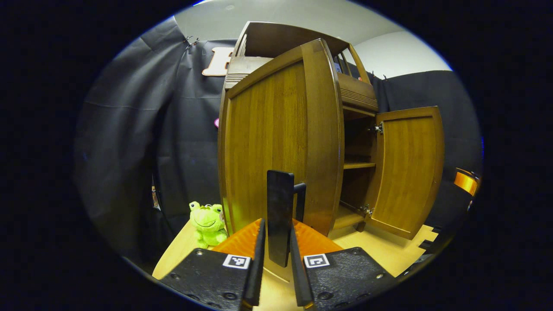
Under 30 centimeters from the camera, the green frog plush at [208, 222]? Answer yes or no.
yes
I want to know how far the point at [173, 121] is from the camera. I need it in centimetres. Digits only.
18.8
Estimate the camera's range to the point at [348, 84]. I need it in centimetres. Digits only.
13.2
